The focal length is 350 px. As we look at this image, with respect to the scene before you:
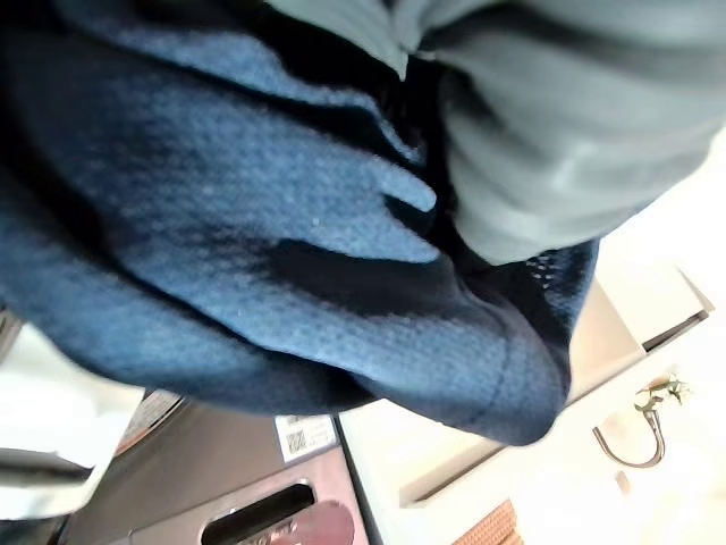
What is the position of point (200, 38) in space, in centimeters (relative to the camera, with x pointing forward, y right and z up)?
(6.2, -3.0, 4.5)

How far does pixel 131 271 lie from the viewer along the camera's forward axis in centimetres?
6.2

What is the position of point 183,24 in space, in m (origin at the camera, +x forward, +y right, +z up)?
(0.064, -0.034, 0.048)

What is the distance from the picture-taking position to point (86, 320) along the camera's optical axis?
0.194 ft

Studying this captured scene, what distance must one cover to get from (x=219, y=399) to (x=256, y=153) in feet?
0.153

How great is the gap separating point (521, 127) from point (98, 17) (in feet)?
0.254

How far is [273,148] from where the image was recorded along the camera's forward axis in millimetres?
63

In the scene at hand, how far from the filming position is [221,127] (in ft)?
0.203

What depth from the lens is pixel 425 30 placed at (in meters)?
0.060

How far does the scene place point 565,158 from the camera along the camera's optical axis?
6.3 centimetres

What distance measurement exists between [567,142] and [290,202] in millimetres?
49

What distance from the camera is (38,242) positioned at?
57 mm

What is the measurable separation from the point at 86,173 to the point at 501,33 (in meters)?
0.070

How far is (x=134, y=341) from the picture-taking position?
0.202ft

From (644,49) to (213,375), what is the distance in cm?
8.4

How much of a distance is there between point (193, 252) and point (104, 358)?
0.024m

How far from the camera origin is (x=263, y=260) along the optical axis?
6.4 centimetres

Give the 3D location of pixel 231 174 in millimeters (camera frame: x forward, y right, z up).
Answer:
(64, -25, 21)
